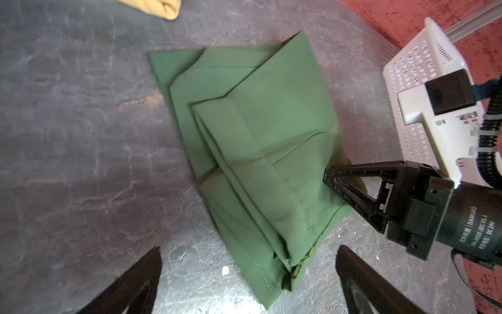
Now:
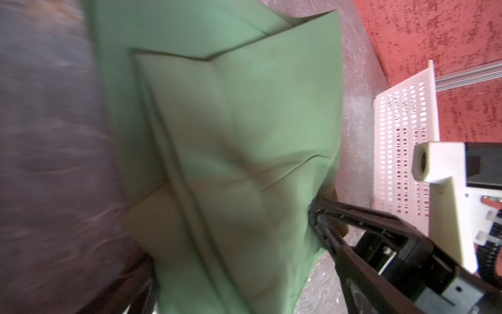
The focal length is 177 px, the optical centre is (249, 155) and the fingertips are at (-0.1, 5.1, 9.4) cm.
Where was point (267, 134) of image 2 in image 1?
[271, 129]
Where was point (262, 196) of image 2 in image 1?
[274, 166]
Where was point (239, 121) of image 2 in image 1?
[250, 125]
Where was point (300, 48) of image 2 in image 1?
[283, 64]
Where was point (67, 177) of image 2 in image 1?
[172, 173]
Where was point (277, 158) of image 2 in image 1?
[282, 143]
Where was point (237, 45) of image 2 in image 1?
[240, 81]
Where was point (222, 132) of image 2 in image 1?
[241, 134]
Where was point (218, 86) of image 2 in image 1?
[234, 108]
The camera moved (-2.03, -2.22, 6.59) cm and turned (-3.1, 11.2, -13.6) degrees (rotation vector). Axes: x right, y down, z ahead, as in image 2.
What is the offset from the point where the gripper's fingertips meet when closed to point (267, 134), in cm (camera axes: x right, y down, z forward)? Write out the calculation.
Match in image 1: (271, 129)
Lens distortion: small
With the camera's turn undone = (271, 129) rotated by (3.1, -11.2, 13.6) degrees = (243, 121)
Parallax in x = 243 - 267 = -24 px
Pixels from centre = 243 - 249 = -6 px
Depth = (focal length * move right - pixels from centre * move ahead) / parallax = (177 * (-2.03) - (-6) * 6.59) / (-24) = (-359.31 - (-39.54)) / (-24) = -319.77 / (-24) = 13.3 cm
Right of the camera = (x - centre x) * depth / focal length = (267 - 249) * 13.3 / 177 = 1.4 cm
Down from the camera = (y - centre y) * depth / focal length = (134 - 155) * 13.3 / 177 = -1.6 cm
Offset = (right, down, depth) - fingertips = (1.4, -1.6, 13.3) - (-0.1, 5.1, 9.4) = (1.5, -6.7, 3.9) cm
Would the fingertips close on that exact spot? no
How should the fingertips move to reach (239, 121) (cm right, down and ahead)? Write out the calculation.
Match in image 1: (250, 125)
Lens distortion: small, but non-square pixels can throw off triangulation
Estimated depth ~ 11.7 cm
Right of the camera ~ -0.6 cm
Down from the camera ~ -2.1 cm
Offset = (right, down, depth) - fingertips = (-0.6, -2.1, 11.7) - (-0.1, 5.1, 9.4) = (-0.5, -7.2, 2.3) cm
Would the fingertips close on that exact spot? no
